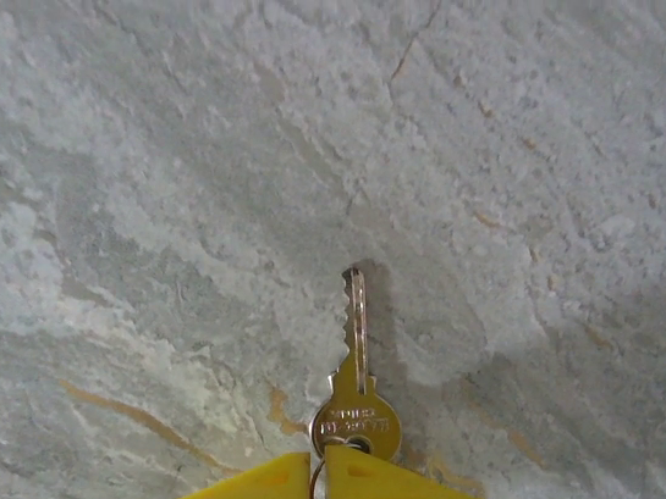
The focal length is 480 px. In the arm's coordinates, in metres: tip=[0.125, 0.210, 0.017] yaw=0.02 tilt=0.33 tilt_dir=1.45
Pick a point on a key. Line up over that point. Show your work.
Key: at (357, 367)
Spot straight below the gripper: (317, 460)
Gap right in the image ~ 0.008 m
Gap up in the image ~ 0.020 m
Image right, in the arm's axes = (cos(yaw), sin(yaw)) = (cos(0.02), sin(0.02)) = (1.000, 0.020)
Image up, in the arm's axes = (-sin(yaw), cos(yaw)) = (-0.020, 1.000)
Move = gap right * image right + gap up * image up = 0.008 * (1.000, 0.020) + 0.020 * (-0.020, 1.000) = (0.008, 0.020) m
Goal = tip + move = (0.125, 0.210) + (0.008, 0.020) = (0.133, 0.230) m
Length of the move = sqrt(0.008**2 + 0.020**2) = 0.022 m
Lined up already (within 0.02 m)? 0.022 >= 0.02, so no
